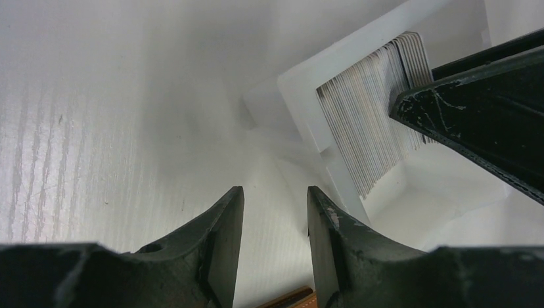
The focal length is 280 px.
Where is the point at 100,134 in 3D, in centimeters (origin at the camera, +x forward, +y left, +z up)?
(14.2, 8.5, 0.9)

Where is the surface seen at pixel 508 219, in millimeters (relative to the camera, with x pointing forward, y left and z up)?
(344, -296, -81)

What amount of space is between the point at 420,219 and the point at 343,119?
143 millimetres

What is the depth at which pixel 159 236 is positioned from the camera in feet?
0.532

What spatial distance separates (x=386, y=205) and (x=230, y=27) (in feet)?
0.589

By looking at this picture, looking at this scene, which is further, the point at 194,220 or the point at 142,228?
the point at 142,228

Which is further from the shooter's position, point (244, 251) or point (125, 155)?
point (244, 251)

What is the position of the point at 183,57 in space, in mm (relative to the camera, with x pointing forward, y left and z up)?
(153, 47, 52)

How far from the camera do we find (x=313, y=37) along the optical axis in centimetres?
18.5

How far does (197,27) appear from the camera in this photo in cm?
15.3

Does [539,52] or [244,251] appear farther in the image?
[244,251]

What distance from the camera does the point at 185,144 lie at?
0.526ft

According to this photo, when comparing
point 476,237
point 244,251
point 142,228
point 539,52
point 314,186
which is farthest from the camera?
point 476,237

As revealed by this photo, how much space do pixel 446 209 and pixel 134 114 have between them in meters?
0.223

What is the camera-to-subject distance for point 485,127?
0.327 ft

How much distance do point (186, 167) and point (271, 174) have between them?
0.054m

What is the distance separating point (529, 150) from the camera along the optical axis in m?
0.093

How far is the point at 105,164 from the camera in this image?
0.474ft

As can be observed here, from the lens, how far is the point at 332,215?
0.323ft

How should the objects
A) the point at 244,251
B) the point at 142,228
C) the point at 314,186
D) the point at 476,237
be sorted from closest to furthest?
the point at 314,186, the point at 142,228, the point at 244,251, the point at 476,237

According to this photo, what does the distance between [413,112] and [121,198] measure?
14.8cm

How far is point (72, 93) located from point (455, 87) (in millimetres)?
164

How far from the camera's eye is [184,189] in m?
0.164
